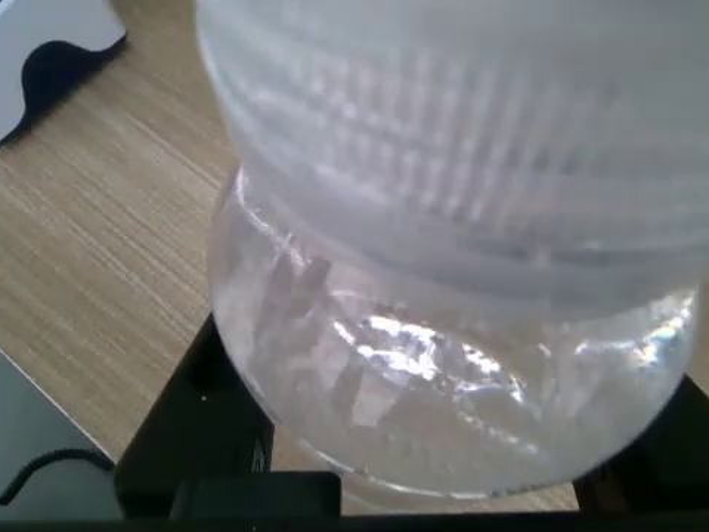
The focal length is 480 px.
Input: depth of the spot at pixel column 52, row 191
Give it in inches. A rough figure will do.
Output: The camera is 11 inches from the spot at pixel column 52, row 191.
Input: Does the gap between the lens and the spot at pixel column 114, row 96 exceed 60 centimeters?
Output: no
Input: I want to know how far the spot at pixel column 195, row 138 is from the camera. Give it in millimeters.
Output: Roughly 286 millimeters.
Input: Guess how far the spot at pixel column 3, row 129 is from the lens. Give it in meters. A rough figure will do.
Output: Estimated at 0.27 meters.
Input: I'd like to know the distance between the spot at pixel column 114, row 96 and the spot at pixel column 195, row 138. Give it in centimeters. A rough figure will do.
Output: About 6 centimeters apart.
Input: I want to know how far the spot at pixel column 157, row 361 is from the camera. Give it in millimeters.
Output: Around 236 millimeters.
